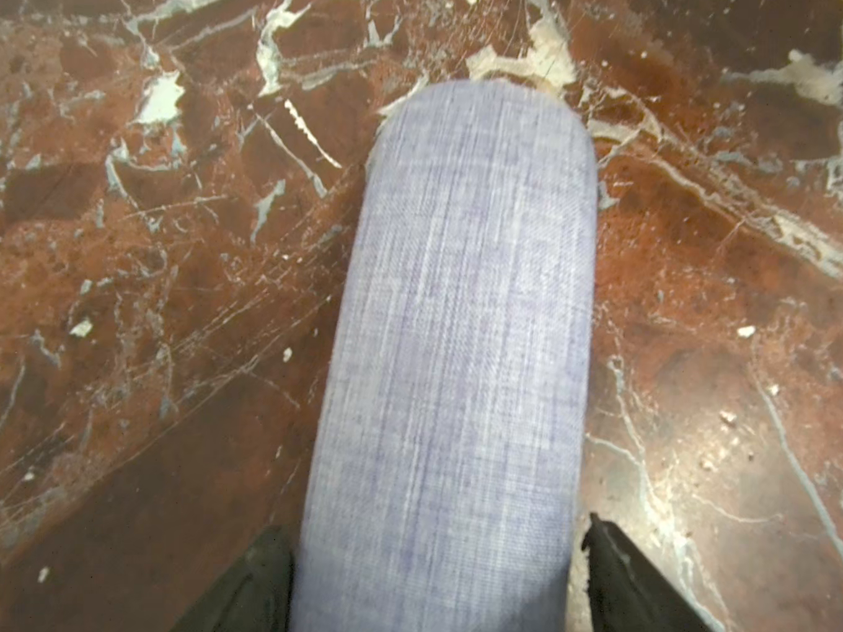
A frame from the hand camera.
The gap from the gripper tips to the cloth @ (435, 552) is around 0.7 inches.
